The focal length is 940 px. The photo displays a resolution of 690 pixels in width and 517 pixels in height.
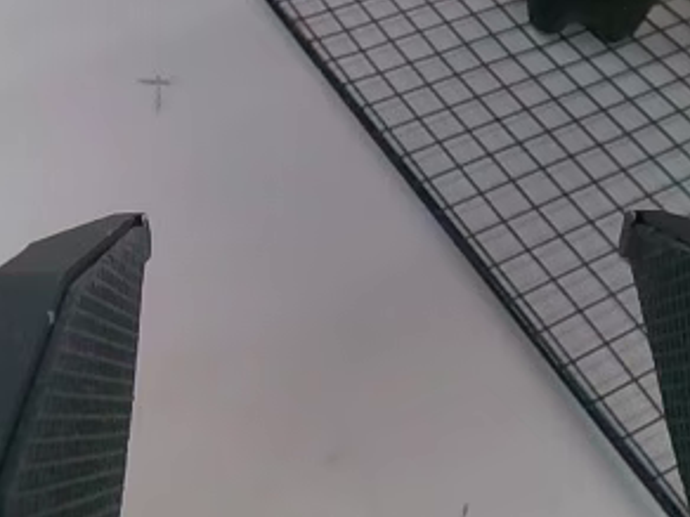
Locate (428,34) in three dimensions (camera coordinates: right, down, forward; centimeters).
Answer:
(3.2, -8.5, 34.8)

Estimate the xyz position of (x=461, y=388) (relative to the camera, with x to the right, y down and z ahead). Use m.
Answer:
(0.033, 0.036, 0.266)

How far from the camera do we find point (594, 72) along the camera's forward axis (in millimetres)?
343

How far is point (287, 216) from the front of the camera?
29.5 cm

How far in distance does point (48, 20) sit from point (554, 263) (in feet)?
0.66

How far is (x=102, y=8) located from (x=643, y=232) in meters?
0.28

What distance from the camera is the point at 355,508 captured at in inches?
9.67

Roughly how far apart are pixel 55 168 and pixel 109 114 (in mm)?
28

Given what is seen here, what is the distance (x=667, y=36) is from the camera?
1.174 feet

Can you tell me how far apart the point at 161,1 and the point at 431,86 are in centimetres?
10.8

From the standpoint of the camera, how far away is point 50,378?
0.07 m

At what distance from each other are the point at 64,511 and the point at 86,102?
0.26 m

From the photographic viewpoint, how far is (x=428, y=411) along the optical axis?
262 millimetres

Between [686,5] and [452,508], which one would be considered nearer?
[452,508]

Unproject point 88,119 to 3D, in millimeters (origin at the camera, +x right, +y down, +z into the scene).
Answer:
(-87, -48, 311)

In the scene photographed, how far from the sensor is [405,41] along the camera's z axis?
0.34 m

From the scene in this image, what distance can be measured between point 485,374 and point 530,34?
0.15 m

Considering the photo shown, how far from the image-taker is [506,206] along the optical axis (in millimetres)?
304

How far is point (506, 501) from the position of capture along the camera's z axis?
25.0cm

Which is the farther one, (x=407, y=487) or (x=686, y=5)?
(x=686, y=5)
